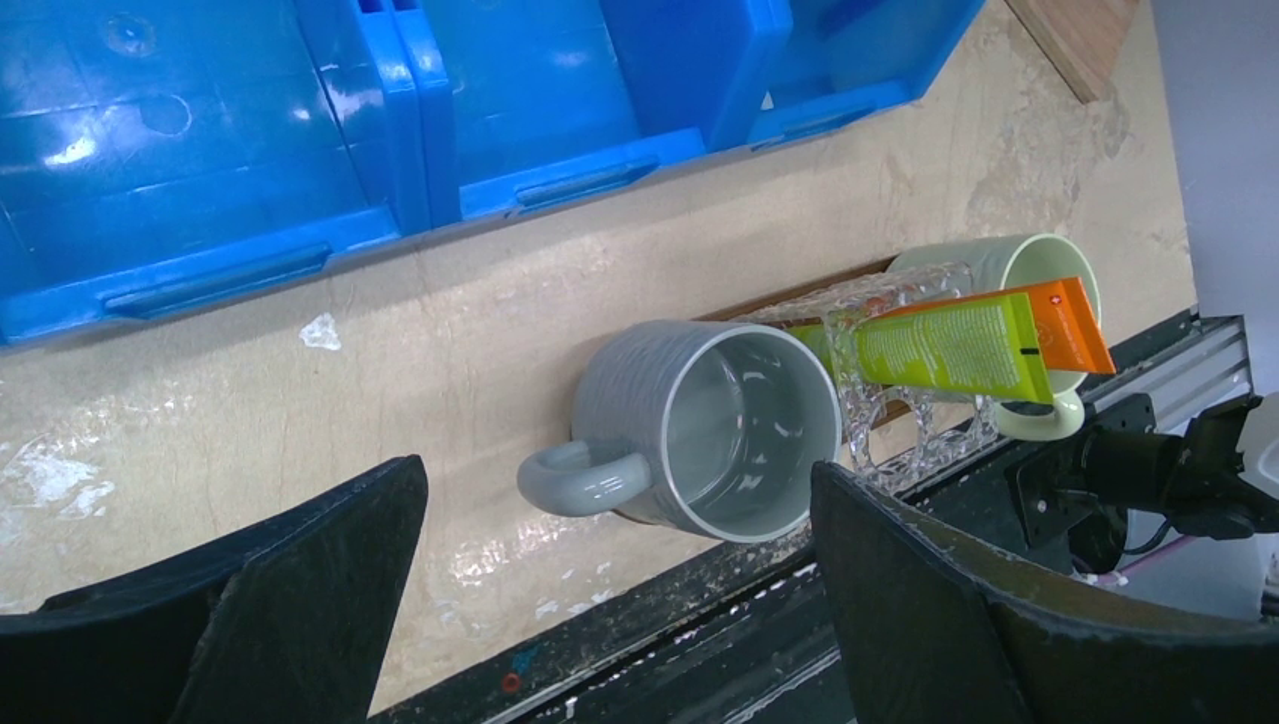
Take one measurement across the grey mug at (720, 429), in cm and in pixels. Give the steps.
True span: about 12.3 cm
Opposite edges: (574, 407), (838, 447)
Span in pixels = sqrt((838 - 574)^2 + (447 - 407)^2) = 267 px
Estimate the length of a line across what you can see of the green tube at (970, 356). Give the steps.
True span: about 7.5 cm
Opposite edges: (861, 373), (1037, 347)
Span in pixels = sqrt((1037 - 861)^2 + (373 - 347)^2) = 178 px
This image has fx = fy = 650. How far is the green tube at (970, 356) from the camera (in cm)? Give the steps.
Depth = focal length * true span / span in pixels = 650 * 7.5 / 178 = 27.4 cm
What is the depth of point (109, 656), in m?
0.061
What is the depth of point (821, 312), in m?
0.296
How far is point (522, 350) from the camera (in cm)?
33.9
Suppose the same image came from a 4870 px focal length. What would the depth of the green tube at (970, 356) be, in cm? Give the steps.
Depth = focal length * true span / span in pixels = 4870 * 7.5 / 178 = 205.2 cm
